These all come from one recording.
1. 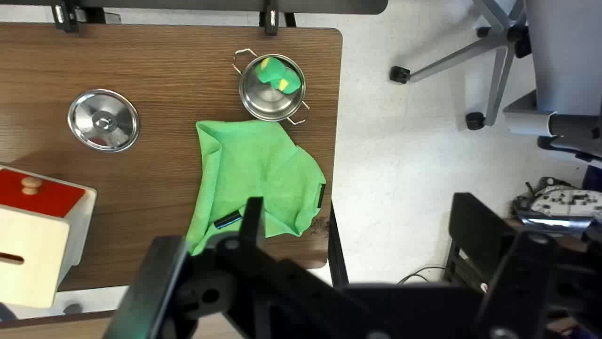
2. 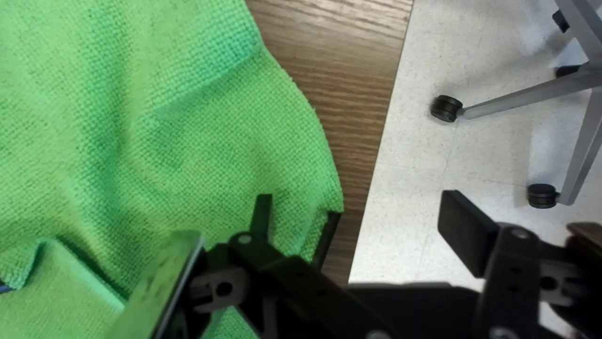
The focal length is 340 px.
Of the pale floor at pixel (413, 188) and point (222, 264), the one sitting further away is the pale floor at pixel (413, 188).
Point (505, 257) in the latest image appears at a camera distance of 4.1 inches.
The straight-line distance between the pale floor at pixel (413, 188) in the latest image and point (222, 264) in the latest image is 35.2 inches.
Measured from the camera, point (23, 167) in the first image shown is 21.2 inches away.
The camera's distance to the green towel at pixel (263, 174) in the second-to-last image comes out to 23.5 inches.
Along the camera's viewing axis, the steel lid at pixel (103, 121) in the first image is 20.6 inches out.
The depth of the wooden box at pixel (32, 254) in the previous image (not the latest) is 19.3 inches.
